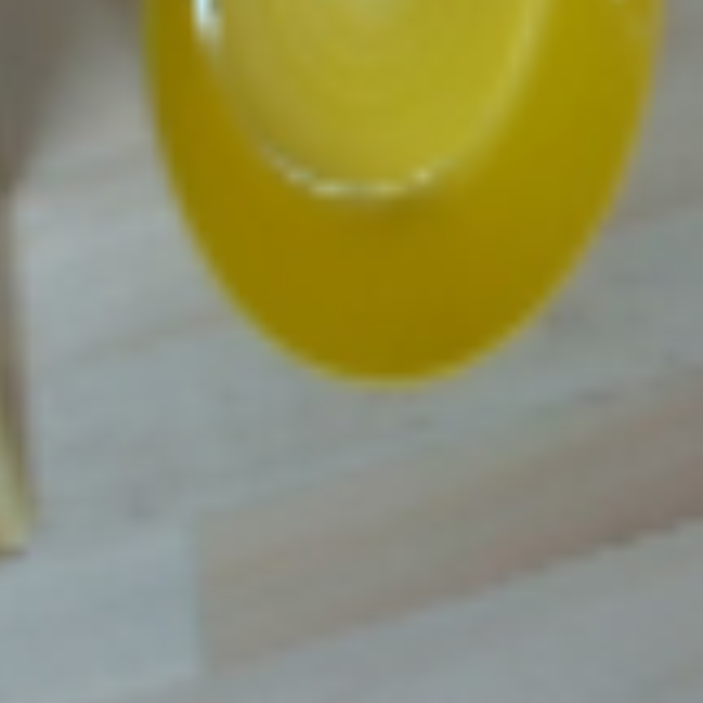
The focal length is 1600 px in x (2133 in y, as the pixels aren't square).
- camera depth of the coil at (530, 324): Not in the image
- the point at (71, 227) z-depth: 40.2 centimetres
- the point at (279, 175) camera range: 40.7 centimetres
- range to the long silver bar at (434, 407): Not in frame
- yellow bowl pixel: (397, 6)
